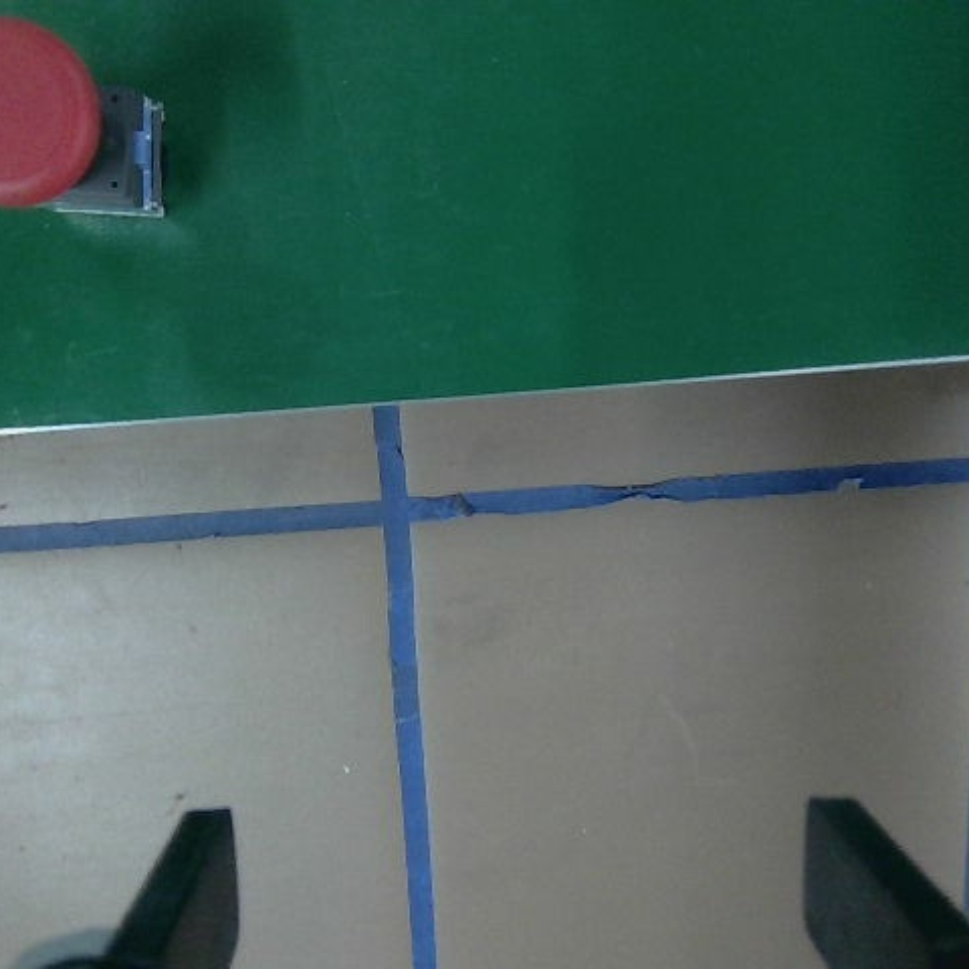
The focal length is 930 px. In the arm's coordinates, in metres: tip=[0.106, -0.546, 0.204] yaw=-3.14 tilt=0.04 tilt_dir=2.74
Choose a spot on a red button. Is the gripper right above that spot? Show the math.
Red button: at (7, 95)
Going straight down, the gripper lands at: (456, 576)
Error right in the picture ~ -0.103 m
Error up in the picture ~ 0.139 m
Picture right, in the arm's axes = (cos(yaw), sin(yaw)) = (cos(-3.14), sin(-3.14)) = (-1.000, -0.002)
Picture up, in the arm's axes = (-sin(yaw), cos(yaw)) = (0.002, -1.000)
Move = error right * picture right + error up * picture up = -0.103 * (-1.000, -0.002) + 0.139 * (0.002, -1.000) = (0.103, -0.139) m
Target = tip + move = (0.106, -0.546) + (0.103, -0.139) = (0.209, -0.685) m
Distance to move = sqrt(0.103**2 + (-0.139)**2) = 0.173 m
Lined up (within 0.02 m)? 0.173 >= 0.02, so no
